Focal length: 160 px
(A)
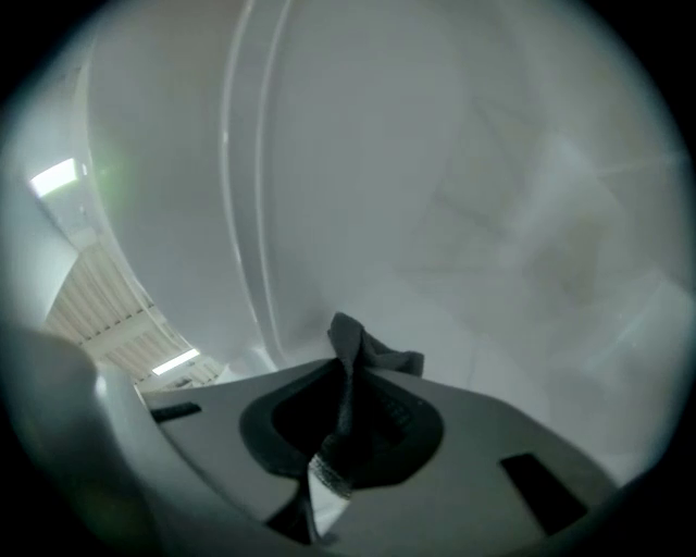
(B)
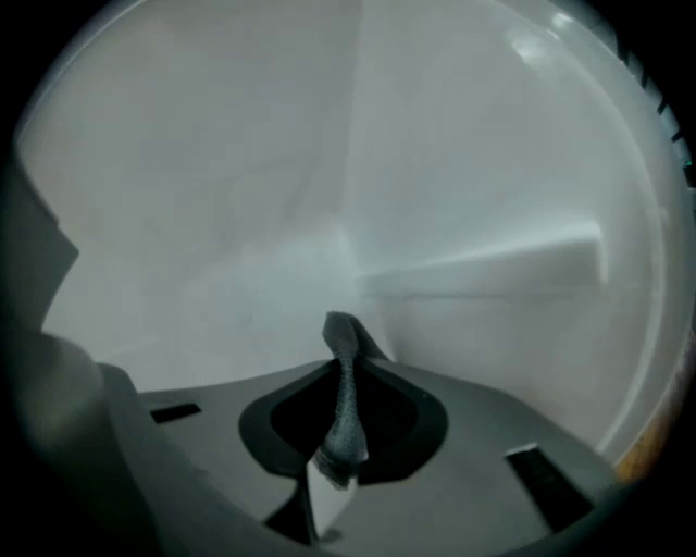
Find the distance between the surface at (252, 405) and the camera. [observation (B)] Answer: Roughly 47 millimetres from the viewpoint.
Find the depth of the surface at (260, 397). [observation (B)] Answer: The camera is 52 millimetres from the surface at (260, 397).
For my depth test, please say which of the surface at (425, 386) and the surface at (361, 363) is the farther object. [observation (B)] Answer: That's the surface at (361, 363).
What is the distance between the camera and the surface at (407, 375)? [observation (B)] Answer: Depth: 73 millimetres.
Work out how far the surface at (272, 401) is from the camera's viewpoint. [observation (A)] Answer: Depth: 51 millimetres.
